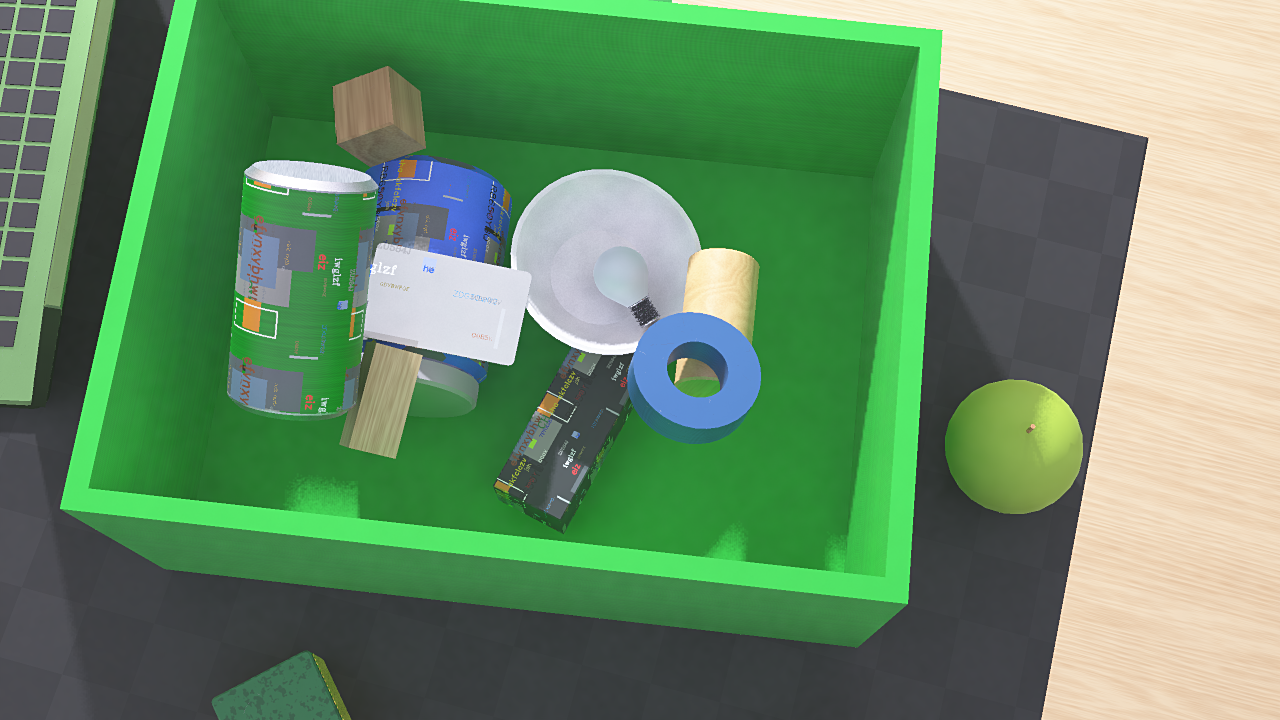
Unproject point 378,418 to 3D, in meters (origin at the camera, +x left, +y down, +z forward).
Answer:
(0.137, 0.031, 0.812)

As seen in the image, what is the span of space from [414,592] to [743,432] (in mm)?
212

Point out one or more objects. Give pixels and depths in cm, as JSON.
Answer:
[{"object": "bulb", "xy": [626, 281], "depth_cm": 85.7}, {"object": "bowl", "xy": [576, 243], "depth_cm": 89.4}]

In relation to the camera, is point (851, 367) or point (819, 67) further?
point (851, 367)

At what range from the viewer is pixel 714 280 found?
0.831 meters

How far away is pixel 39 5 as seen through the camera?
98.7 cm

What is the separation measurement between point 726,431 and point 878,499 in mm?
83

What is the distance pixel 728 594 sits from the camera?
2.462ft

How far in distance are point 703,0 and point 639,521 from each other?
50.42 inches

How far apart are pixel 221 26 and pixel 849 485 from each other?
1.443ft

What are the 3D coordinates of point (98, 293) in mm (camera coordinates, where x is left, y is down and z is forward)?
(329, -40, 942)

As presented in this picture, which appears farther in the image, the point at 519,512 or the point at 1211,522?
the point at 1211,522

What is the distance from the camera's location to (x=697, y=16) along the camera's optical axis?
2.651 ft

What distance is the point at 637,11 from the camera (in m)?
0.809

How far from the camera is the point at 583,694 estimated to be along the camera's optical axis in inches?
34.33

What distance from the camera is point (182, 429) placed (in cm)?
86.2

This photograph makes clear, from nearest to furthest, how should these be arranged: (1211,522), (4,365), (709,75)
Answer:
(709,75) → (4,365) → (1211,522)

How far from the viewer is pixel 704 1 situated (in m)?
2.043
